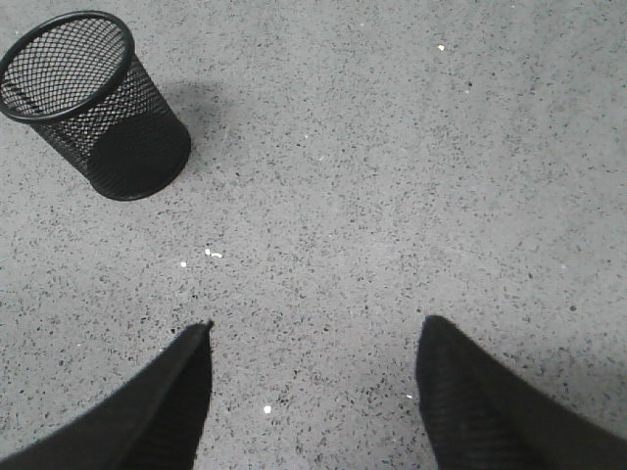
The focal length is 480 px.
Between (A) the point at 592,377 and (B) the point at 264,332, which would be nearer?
(A) the point at 592,377

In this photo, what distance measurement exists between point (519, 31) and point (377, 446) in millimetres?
312

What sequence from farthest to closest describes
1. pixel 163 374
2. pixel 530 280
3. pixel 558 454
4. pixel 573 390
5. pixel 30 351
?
pixel 30 351 > pixel 530 280 > pixel 573 390 > pixel 163 374 > pixel 558 454

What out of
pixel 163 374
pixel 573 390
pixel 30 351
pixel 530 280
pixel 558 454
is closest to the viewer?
pixel 558 454

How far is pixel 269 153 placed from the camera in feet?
1.157

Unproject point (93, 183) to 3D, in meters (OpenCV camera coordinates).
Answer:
(-0.161, -0.030, 0.347)

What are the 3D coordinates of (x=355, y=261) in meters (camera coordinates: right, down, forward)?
(0.024, 0.023, 0.301)

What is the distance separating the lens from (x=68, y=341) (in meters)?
0.307

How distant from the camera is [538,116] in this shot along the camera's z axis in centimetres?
32.9

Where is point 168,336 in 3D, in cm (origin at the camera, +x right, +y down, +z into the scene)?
(-9.2, 6.9, 29.8)

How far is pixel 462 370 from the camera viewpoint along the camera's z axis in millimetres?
86

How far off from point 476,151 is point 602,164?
0.075 m

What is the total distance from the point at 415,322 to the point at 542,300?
7.1cm

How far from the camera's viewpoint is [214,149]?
36.3 centimetres

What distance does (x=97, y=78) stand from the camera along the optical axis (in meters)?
0.349

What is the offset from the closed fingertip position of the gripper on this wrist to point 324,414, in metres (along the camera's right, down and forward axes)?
(0.003, 0.072, 0.145)

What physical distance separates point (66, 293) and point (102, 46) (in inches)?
6.59

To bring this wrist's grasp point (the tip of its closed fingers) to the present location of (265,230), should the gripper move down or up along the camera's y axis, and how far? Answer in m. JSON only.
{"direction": "up", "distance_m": 0.028}

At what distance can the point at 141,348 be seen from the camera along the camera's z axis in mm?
297

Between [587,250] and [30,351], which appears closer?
[587,250]

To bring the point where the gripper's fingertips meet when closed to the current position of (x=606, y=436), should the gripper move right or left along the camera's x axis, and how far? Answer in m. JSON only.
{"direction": "right", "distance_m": 0.039}

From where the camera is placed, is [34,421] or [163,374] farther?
[34,421]

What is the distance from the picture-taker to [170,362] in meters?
0.092

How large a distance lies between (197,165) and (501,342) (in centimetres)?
23.8

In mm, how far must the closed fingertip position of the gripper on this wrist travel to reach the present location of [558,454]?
64

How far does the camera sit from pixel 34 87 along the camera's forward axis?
318 millimetres

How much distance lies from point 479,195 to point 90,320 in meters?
0.263
